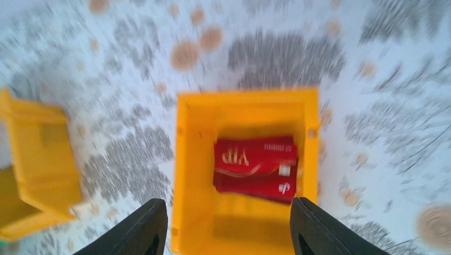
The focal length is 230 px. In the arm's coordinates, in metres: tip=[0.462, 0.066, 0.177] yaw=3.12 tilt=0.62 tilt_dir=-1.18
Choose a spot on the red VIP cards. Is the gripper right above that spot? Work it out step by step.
Red VIP cards: at (255, 166)
Going straight down, the gripper lands at: (271, 178)
Offset right in the picture: about -0.016 m
Offset up in the picture: about 0.013 m
Picture right, in the arm's axes = (cos(yaw), sin(yaw)) = (cos(3.12), sin(3.12)) = (-1.000, 0.022)
Picture up, in the arm's axes = (-sin(yaw), cos(yaw)) = (-0.022, -1.000)
Move = offset right * picture right + offset up * picture up = -0.016 * (-1.000, 0.022) + 0.013 * (-0.022, -1.000) = (0.016, -0.013) m
Target = tip + move = (0.462, 0.066) + (0.016, -0.013) = (0.478, 0.053) m
Distance to move = sqrt(0.016^2 + (-0.013)^2) = 0.021 m
Lined up (within 0.02 m)? 0.021 >= 0.02, so no
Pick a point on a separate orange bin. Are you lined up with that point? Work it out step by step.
Separate orange bin: at (244, 101)
Going straight down, the gripper lands at: (271, 178)
Offset right in the picture: about -0.013 m
Offset up in the picture: about 0.068 m
Picture right, in the arm's axes = (cos(yaw), sin(yaw)) = (cos(3.12), sin(3.12)) = (-1.000, 0.022)
Picture up, in the arm's axes = (-sin(yaw), cos(yaw)) = (-0.022, -1.000)
Move = offset right * picture right + offset up * picture up = -0.013 * (-1.000, 0.022) + 0.068 * (-0.022, -1.000) = (0.012, -0.068) m
Target = tip + move = (0.462, 0.066) + (0.012, -0.068) = (0.474, -0.002) m
Distance to move = sqrt(0.012^2 + (-0.068)^2) = 0.069 m
Lined up (within 0.02 m)? 0.069 >= 0.02, so no
